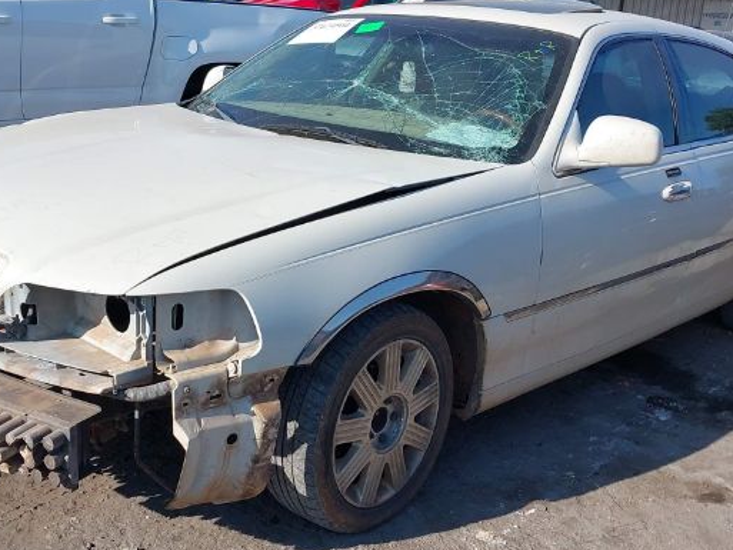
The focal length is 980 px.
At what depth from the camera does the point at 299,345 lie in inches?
109

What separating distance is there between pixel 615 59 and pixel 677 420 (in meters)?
1.63

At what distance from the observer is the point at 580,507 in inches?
142

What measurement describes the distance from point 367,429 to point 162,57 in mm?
5087

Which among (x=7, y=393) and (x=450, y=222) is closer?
(x=7, y=393)

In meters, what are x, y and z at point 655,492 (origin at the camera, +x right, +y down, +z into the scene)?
(1.09, 0.82, 3.79)

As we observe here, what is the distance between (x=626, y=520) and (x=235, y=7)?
5570 millimetres

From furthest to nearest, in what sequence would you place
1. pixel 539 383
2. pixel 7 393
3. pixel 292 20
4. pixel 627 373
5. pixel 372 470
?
pixel 292 20, pixel 627 373, pixel 539 383, pixel 372 470, pixel 7 393

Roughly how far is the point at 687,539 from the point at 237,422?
5.73 ft

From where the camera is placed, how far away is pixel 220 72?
5.92 metres

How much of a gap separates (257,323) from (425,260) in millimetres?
669

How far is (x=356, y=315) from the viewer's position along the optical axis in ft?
9.51

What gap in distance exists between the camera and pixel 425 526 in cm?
335

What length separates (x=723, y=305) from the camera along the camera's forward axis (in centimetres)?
550

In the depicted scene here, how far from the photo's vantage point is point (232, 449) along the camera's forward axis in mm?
2705

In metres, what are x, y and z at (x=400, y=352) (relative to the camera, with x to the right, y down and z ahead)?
(0.11, 0.25, 3.16)

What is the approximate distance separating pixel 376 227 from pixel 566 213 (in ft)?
3.11

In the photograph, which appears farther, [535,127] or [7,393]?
[535,127]

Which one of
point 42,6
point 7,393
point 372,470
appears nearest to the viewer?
point 7,393

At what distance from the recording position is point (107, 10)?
23.4ft

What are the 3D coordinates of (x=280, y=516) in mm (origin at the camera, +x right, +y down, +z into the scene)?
(-291, 817, 3306)

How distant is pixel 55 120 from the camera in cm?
420

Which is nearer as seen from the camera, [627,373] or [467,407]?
[467,407]
